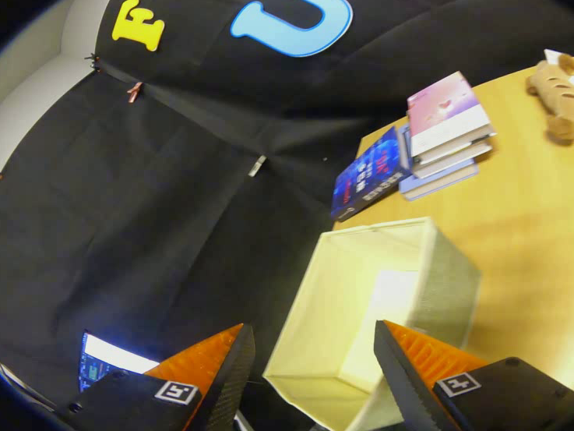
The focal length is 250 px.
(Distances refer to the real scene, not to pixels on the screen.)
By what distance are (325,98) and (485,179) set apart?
0.65m

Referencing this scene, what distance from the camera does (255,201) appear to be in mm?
1075

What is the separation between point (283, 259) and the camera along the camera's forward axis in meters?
1.04

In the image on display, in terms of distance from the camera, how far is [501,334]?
0.652ft

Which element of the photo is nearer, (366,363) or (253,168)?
(366,363)

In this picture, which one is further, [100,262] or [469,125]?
[100,262]

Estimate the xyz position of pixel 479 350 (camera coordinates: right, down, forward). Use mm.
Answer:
(242, 200, 213)

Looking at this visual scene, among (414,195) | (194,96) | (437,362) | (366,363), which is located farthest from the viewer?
(194,96)

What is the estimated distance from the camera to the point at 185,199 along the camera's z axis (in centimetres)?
96.1

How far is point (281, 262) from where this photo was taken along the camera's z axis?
1029 millimetres

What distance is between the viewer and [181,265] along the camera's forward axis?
2.889 feet

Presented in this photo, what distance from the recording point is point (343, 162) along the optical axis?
1116 millimetres

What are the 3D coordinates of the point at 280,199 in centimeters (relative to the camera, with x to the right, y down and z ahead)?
(-2.8, -8.3, 112.1)

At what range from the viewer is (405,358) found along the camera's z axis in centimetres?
8.5

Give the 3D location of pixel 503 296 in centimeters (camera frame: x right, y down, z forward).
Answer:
(28.1, 12.1, 22.9)

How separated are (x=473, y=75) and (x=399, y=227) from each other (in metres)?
0.62

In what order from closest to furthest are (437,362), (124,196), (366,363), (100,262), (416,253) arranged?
1. (437,362)
2. (416,253)
3. (366,363)
4. (100,262)
5. (124,196)

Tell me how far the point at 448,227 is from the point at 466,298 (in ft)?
0.58

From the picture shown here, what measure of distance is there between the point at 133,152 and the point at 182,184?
0.29 meters

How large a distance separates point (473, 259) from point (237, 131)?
1053 mm

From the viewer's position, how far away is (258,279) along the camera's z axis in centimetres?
97.4

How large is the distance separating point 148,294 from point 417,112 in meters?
1.05

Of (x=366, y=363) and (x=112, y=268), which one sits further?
(x=112, y=268)
